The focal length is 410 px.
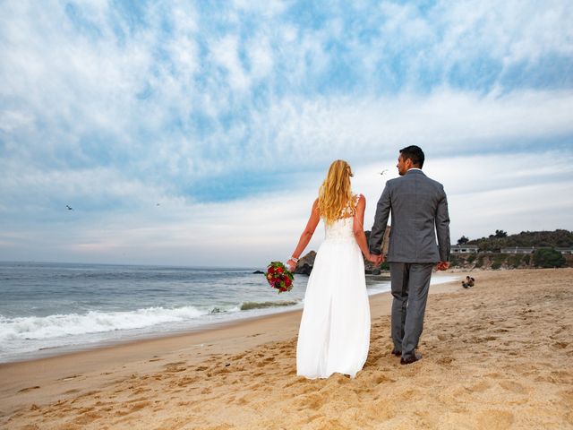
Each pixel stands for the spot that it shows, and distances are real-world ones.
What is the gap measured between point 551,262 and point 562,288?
59.7 m

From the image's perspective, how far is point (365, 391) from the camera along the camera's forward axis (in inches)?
134

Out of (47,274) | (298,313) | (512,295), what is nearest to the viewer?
(512,295)

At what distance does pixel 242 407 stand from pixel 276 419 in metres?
0.53

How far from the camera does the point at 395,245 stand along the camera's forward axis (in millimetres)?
4434

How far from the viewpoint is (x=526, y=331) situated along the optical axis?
18.2 ft

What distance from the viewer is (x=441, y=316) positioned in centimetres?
862

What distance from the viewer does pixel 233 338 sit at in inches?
375

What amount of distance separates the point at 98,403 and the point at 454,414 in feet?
12.0

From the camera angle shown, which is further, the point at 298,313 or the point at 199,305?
the point at 199,305

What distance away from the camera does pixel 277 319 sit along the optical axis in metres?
13.4

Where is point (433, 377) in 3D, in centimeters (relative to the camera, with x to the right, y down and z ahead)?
(127, 141, 351)

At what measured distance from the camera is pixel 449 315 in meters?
8.62

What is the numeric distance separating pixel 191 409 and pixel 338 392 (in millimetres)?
1295

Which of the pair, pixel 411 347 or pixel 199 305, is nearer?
pixel 411 347

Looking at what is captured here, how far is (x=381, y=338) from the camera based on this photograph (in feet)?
21.5

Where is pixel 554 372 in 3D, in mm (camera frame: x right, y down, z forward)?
(2259, 1323, 3420)

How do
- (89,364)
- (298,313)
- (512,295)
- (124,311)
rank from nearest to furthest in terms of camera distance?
(89,364) < (512,295) < (298,313) < (124,311)

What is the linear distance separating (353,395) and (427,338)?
306cm

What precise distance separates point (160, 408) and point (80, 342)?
24.6 ft

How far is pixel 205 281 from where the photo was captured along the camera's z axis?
4672cm

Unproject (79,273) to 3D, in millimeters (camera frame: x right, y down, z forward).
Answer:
(-30963, 8761, 60656)
